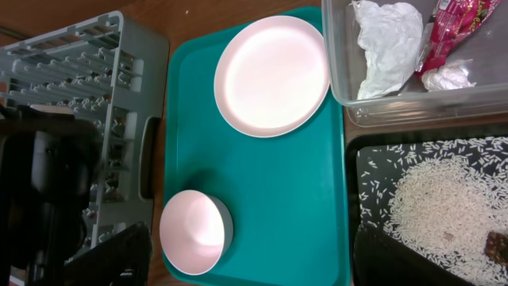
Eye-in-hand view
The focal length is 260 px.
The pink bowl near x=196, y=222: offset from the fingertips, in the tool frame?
92 millimetres left, 222 millimetres down, 256 millimetres forward

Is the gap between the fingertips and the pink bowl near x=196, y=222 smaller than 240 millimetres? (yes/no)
no

